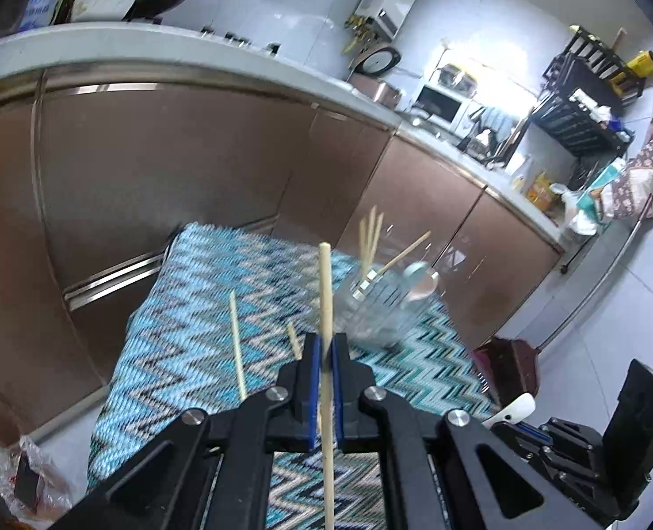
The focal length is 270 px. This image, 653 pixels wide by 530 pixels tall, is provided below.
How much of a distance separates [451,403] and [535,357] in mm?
547

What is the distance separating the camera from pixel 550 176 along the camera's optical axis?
1090mm

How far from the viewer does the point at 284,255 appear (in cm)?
51.8

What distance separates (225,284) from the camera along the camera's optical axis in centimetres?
40.5

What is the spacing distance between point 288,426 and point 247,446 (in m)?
0.02

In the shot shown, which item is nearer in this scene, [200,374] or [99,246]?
[200,374]

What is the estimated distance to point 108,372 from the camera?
17.36 inches

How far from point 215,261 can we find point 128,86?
315 millimetres

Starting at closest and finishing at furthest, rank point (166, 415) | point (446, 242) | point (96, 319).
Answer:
point (166, 415) → point (96, 319) → point (446, 242)

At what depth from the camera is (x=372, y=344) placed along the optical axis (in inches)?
16.50

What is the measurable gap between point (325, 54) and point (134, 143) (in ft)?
4.23

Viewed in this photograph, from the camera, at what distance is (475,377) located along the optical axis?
453 millimetres

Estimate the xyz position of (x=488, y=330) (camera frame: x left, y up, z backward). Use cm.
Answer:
(-77.4, -30.8, -110.3)

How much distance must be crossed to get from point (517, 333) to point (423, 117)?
3.390 ft

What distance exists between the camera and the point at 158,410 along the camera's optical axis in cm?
22.0

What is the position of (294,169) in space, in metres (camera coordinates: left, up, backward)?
(0.082, 0.243, -0.658)

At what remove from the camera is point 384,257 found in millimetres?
1266

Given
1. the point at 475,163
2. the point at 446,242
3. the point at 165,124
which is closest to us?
the point at 165,124

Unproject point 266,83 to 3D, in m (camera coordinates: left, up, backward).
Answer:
(0.106, 0.322, -0.396)

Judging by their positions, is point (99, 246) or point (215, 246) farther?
point (215, 246)

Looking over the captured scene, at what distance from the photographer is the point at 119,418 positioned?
187 millimetres

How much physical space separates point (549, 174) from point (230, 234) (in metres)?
1.64
